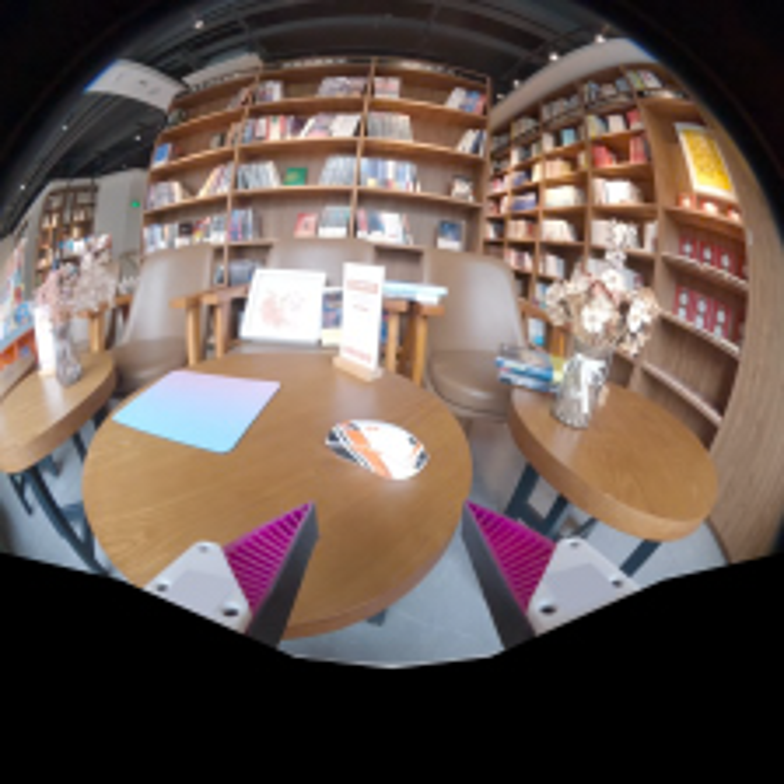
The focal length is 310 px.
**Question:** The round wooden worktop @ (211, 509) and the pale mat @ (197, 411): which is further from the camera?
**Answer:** the pale mat

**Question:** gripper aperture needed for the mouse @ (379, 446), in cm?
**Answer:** 5.5 centimeters

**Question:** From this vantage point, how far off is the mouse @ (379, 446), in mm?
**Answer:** 355 millimeters

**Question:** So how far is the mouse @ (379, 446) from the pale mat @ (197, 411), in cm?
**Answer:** 28.9 centimeters

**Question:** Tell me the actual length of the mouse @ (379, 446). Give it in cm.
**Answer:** 11.4 centimeters

